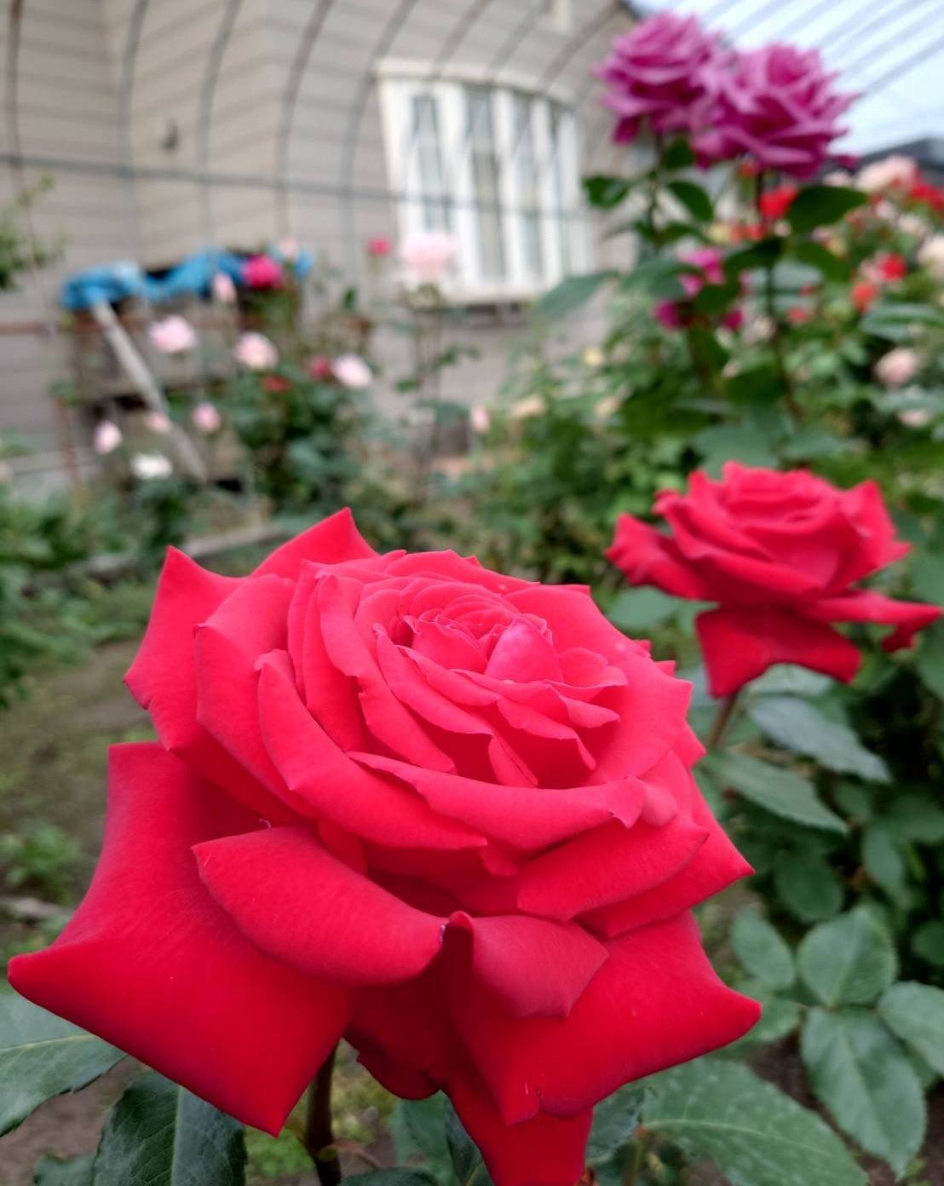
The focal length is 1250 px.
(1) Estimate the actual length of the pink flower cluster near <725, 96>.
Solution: 7.1 inches
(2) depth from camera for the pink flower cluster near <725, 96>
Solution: 35.3 inches
